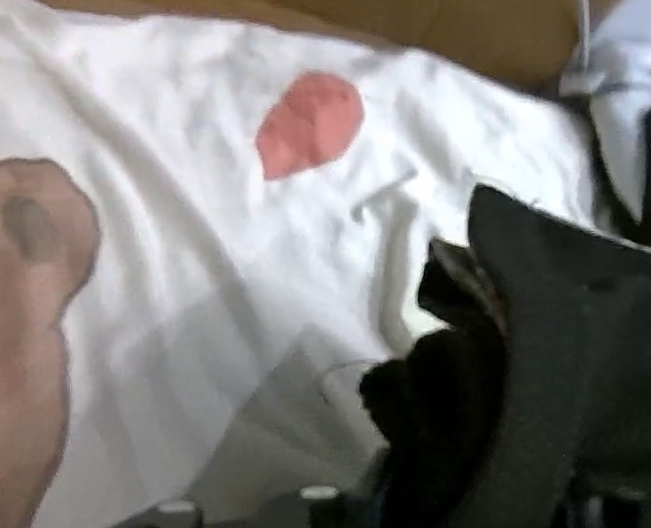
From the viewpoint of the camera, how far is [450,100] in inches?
14.76

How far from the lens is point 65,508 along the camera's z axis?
0.605 ft

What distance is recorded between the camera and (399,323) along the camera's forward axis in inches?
10.94

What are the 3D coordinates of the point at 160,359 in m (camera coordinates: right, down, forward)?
(-0.060, 0.033, 0.230)

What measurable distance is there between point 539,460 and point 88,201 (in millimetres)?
213

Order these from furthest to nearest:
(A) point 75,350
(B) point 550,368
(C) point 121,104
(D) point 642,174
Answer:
(D) point 642,174 > (C) point 121,104 > (A) point 75,350 > (B) point 550,368

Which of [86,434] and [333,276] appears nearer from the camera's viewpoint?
[86,434]

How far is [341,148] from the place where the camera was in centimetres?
33.3

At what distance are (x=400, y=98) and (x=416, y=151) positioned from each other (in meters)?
0.033

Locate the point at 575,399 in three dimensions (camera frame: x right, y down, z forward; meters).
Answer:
(0.043, 0.024, 0.108)

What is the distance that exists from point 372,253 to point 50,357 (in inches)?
5.91

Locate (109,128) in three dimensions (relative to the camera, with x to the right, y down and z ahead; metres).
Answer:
(-0.098, -0.060, 0.280)

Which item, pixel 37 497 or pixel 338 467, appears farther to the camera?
pixel 338 467

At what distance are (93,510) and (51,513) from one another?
0.046ft

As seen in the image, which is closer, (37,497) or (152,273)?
(37,497)

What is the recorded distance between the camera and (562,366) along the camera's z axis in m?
0.111

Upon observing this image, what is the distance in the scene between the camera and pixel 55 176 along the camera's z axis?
0.258m

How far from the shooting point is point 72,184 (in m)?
0.258

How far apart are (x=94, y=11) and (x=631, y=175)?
1.162ft

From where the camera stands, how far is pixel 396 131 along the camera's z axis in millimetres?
351

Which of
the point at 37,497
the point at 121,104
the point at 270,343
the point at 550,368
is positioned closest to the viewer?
the point at 550,368

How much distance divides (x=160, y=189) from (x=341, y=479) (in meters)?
0.139

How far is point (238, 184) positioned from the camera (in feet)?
0.968
